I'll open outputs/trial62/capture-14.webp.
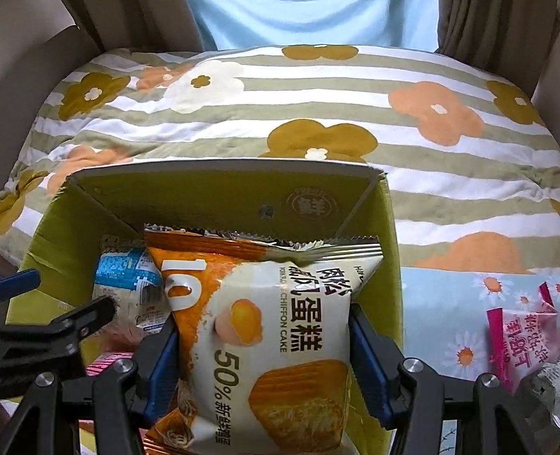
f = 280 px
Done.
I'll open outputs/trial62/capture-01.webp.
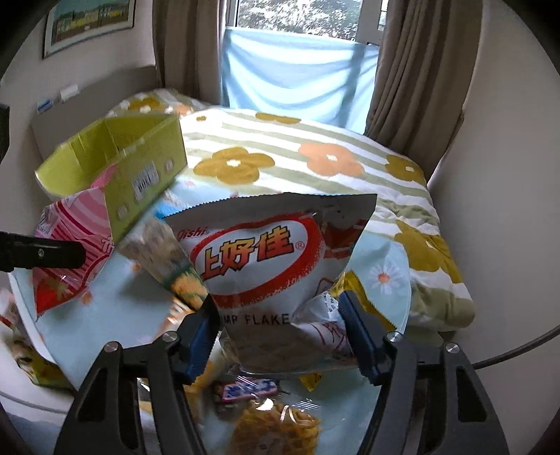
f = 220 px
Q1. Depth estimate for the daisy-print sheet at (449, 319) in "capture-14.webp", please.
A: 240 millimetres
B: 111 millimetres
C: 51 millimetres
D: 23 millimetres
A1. A

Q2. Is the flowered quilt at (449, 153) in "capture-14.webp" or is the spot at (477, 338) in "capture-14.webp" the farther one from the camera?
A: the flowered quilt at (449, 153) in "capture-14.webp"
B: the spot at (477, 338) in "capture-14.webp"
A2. A

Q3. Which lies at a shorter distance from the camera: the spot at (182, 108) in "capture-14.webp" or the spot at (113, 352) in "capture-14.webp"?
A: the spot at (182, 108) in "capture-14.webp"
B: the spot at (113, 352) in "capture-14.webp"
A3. B

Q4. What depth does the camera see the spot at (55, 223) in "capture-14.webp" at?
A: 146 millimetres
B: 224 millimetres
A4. B

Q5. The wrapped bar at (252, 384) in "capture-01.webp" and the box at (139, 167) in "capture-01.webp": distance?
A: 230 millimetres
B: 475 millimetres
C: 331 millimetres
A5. C

